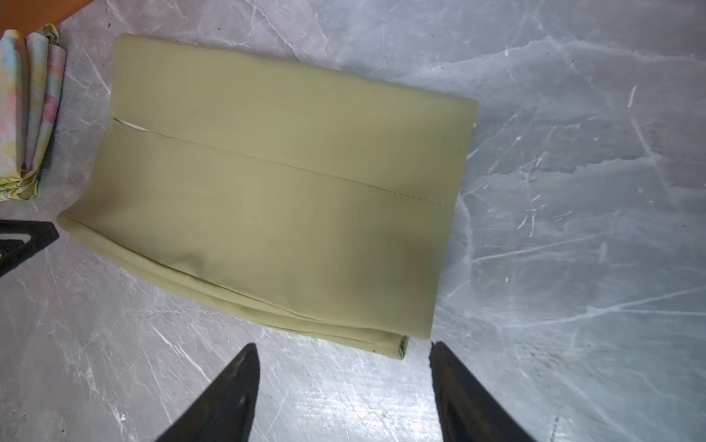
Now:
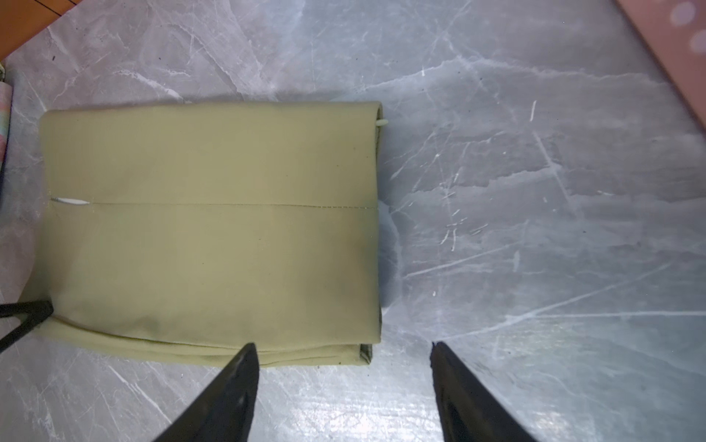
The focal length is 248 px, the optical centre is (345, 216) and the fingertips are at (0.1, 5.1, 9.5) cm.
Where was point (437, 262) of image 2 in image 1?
[512, 247]
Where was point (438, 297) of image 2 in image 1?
[511, 283]
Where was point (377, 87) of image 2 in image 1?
[454, 65]
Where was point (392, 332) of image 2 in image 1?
[458, 315]
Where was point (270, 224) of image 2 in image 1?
[334, 197]
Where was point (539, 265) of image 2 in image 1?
[629, 258]
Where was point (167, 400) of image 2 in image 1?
[211, 364]
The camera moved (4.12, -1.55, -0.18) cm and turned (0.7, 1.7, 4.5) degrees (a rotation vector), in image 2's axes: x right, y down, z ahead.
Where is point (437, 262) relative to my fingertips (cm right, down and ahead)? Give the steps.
In image 1: (512, 247)
Lens distortion: small
With the camera's turn undone = (512, 247) rotated by (-0.7, -1.7, -4.5) degrees = (504, 237)
Shift in x = 504 - 437 = 67 px
Pixels from centre = 504 - 345 = 159 px
Depth = (focal length · move right - pixels from centre · move ahead) / shift = (248 · 4.12 - 159 · (-0.18)) / 67 = (1021.76 - (-28.62)) / 67 = 1050.38 / 67 = 15.7 cm
Right of the camera ≈ 5.9 cm
Down from the camera ≈ 2.7 cm
From the fingertips = (right, down, depth) - fingertips = (5.9, 2.7, 15.7) - (0.1, 5.1, 9.5) = (5.8, -2.4, 6.2) cm
Between the fingers? no
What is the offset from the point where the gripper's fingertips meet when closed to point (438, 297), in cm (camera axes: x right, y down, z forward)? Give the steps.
In image 1: (511, 283)
Lens distortion: small
With the camera's turn undone = (511, 283) rotated by (-0.7, -1.7, -4.5) degrees = (506, 272)
Shift in x = 506 - 438 = 68 px
Pixels from centre = 506 - 345 = 161 px
Depth = (focal length · move right - pixels from centre · move ahead) / shift = (248 · 4.12 - 161 · (-0.18)) / 68 = (1021.76 - (-28.98)) / 68 = 1050.74 / 68 = 15.5 cm
Right of the camera ≈ 5.8 cm
Down from the camera ≈ 4.7 cm
From the fingertips = (right, down, depth) - fingertips = (5.8, 4.7, 15.5) - (0.1, 5.1, 9.5) = (5.7, -0.4, 6.0) cm
Between the fingers? no
